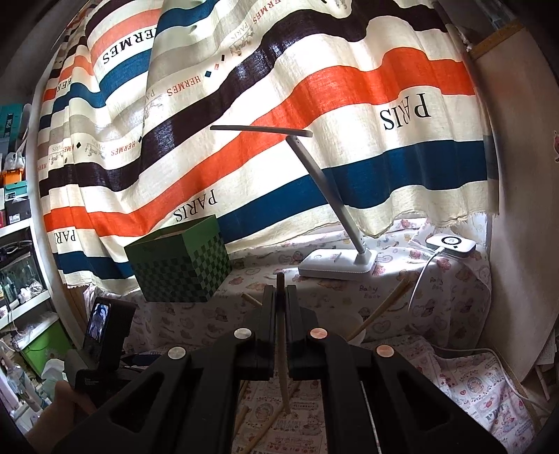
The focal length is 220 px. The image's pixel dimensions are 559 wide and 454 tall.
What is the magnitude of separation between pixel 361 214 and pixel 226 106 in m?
0.35

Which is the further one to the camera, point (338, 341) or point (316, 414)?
point (316, 414)

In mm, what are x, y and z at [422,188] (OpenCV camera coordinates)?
(218, -72, 269)

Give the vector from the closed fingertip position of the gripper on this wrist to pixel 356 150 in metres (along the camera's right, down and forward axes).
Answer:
(0.101, -0.149, 0.127)

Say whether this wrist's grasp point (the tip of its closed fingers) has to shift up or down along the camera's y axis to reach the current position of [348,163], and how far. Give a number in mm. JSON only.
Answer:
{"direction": "up", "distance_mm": 134}

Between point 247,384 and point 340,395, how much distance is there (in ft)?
1.16

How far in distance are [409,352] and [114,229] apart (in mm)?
678

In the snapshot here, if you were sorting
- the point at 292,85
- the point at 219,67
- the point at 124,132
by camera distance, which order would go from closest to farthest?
1. the point at 292,85
2. the point at 219,67
3. the point at 124,132

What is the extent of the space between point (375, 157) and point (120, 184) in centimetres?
55.3

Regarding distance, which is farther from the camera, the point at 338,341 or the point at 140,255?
the point at 140,255

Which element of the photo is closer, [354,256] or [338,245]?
[354,256]

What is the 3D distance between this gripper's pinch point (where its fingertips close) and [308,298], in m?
0.23

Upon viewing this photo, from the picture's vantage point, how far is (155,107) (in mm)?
314

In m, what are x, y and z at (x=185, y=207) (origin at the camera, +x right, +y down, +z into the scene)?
(-0.229, -0.067, 0.484)

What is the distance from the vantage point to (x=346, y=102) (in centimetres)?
23.7

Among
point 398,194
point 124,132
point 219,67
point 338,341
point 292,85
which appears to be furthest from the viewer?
point 124,132

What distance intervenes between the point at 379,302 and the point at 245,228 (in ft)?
1.01

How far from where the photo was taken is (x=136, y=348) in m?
0.49

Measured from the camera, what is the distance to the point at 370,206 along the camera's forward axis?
27.5cm

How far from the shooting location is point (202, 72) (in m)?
0.35

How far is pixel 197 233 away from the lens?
36.7 cm

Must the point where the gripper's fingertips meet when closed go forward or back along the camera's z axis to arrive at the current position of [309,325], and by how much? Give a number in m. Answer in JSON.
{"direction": "back", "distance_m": 0.046}

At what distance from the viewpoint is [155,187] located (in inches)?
15.45

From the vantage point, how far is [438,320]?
299mm

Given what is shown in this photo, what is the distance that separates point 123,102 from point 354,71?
0.50m

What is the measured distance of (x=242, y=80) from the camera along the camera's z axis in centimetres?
33.5

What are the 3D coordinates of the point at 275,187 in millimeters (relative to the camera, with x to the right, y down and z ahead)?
(-8, -94, 412)
